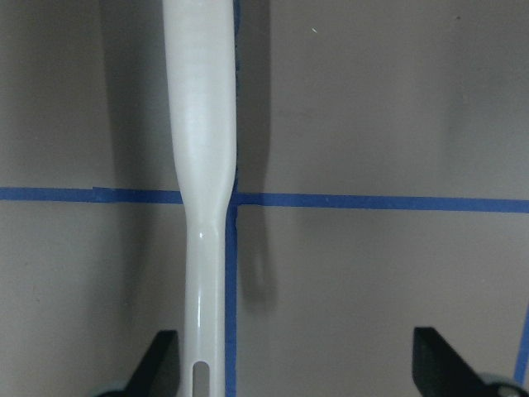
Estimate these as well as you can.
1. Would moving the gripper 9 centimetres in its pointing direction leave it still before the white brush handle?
No.
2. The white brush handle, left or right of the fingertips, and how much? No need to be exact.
5 centimetres to the left, more or less.
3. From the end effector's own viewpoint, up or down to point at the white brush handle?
Up.
